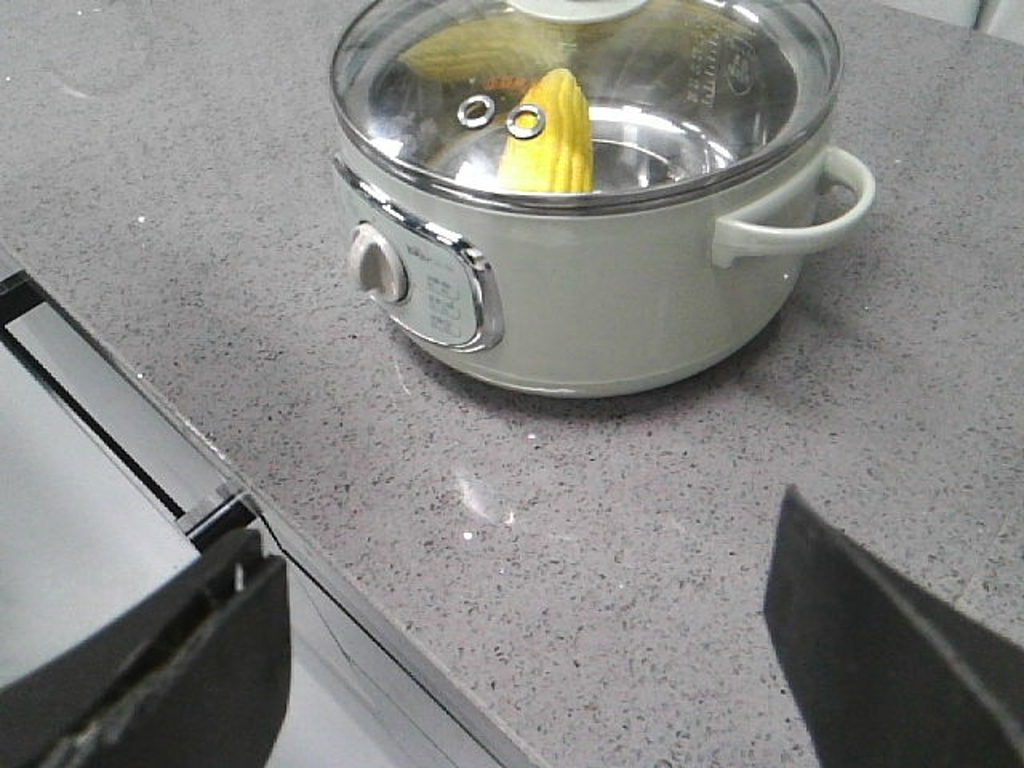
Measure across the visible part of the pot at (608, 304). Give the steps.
Real size ≈ 23.2 cm
Edges: (343, 199), (876, 199)
Size in pixels = 876 − 343 = 533 px
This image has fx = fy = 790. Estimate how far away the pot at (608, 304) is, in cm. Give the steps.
Depth = focal length × real size ÷ size in pixels = 790 × 23.2 ÷ 533 = 34.4 cm
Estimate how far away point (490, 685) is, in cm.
32.4
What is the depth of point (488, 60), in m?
0.458
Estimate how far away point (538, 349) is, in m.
0.363
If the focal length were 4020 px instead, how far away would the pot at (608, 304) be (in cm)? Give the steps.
Depth = focal length × real size ÷ size in pixels = 4020 × 23.2 ÷ 533 = 175.0 cm
